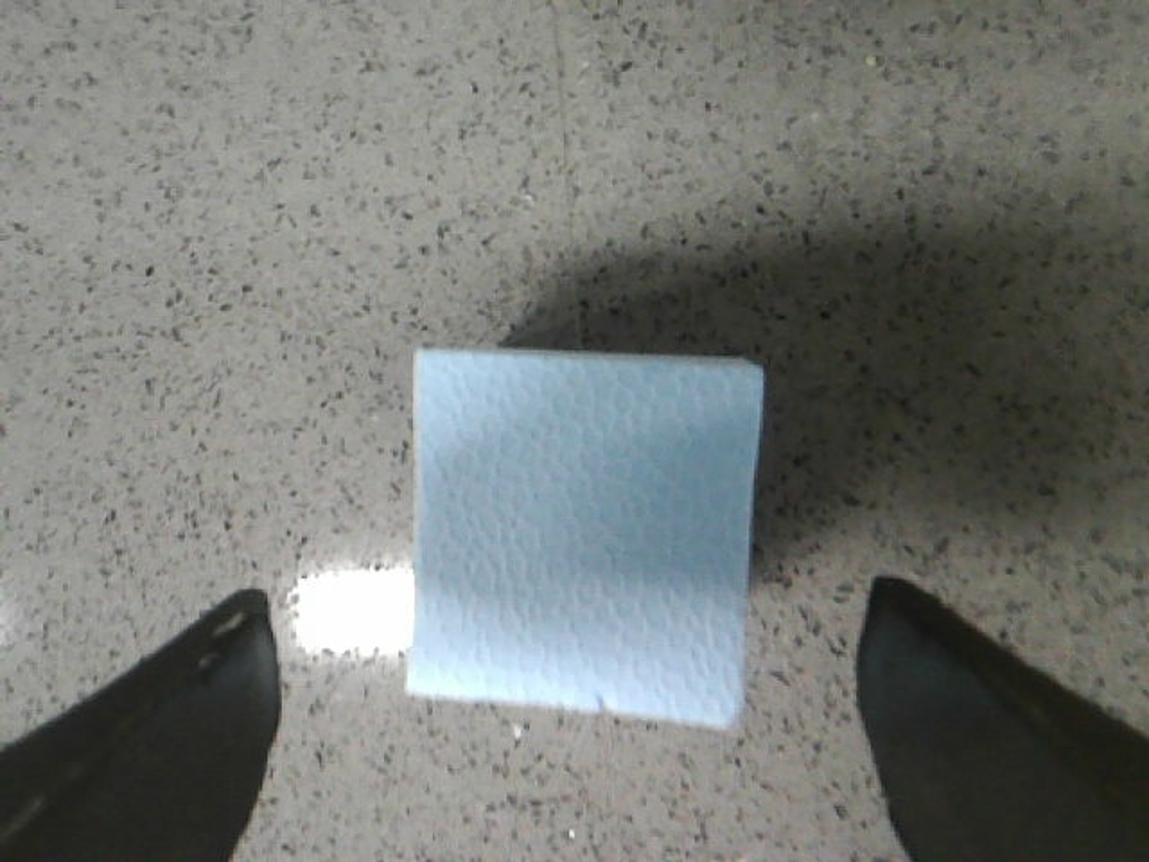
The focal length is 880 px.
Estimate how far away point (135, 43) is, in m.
0.22
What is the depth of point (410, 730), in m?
0.22
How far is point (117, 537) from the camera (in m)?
0.23
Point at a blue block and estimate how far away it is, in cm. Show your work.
Location: (584, 480)
Edge pixels: (575, 707), (590, 354)
Size in the image = √((590 − 575)² + (707 − 354)²) = 353 px
Actual size ≈ 6.1 cm
Depth = focal length × actual size ÷ size in the image = 880 × 6.1 ÷ 353 = 15.2 cm
